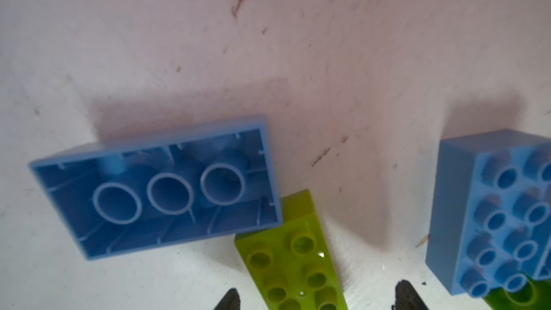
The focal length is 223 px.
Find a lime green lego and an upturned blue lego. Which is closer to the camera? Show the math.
Lime green lego: pixel (298, 277), depth ≈ 8.7 cm
Upturned blue lego: pixel (157, 188), depth ≈ 6.7 cm
Depths: 6.7 < 8.7
Closer to the camera: upturned blue lego
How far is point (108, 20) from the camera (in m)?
0.068
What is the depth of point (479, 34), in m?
0.080
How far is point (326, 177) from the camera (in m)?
0.094
